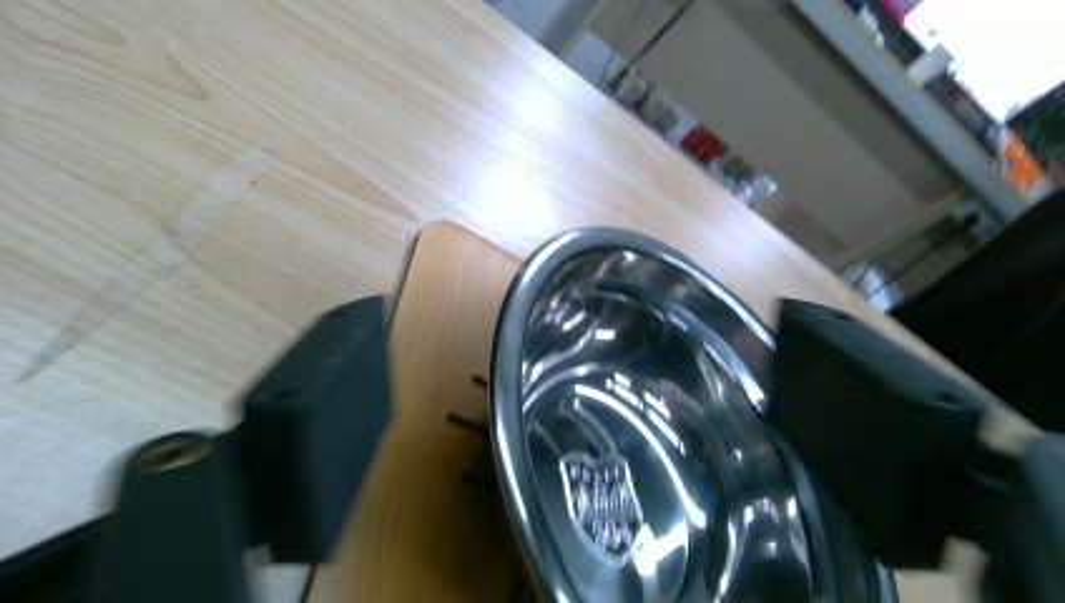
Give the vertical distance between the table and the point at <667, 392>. Its height is 2.3 cm.
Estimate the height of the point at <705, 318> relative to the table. It's 4.3 cm up.
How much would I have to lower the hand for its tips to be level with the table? The tips are 6.0 cm up.
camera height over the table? It's 12.9 cm up.
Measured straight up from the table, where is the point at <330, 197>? Its height is 0.0 cm.
